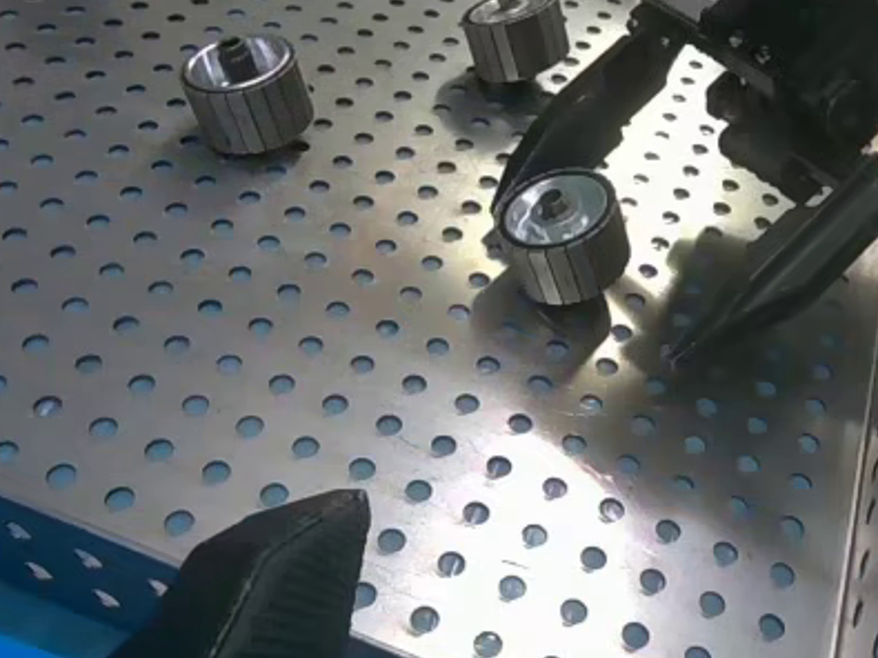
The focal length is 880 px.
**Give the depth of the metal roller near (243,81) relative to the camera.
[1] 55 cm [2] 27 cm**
[2]

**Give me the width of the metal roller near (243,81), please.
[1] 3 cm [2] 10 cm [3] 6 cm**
[1]

